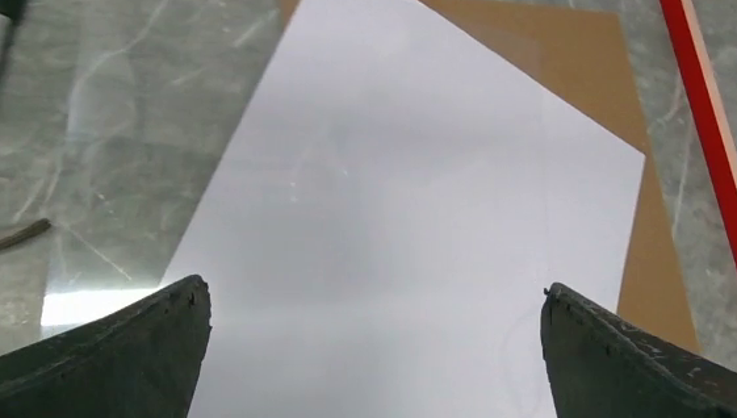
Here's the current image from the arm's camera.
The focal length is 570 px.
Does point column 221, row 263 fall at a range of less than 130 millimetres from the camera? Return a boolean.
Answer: false
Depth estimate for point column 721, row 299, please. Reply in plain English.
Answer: From where the picture was taken, point column 721, row 299 is about 471 millimetres away.
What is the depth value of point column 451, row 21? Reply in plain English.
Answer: The range from the camera to point column 451, row 21 is 406 millimetres.
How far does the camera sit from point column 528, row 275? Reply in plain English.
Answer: The range from the camera to point column 528, row 275 is 389 millimetres.
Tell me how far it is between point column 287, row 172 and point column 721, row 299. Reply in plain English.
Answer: Point column 721, row 299 lies at a distance from point column 287, row 172 of about 392 millimetres.
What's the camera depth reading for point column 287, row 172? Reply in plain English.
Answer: Seen from the camera, point column 287, row 172 lies at a depth of 334 millimetres.
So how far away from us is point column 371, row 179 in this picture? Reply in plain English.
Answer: The camera's distance to point column 371, row 179 comes out to 355 millimetres.
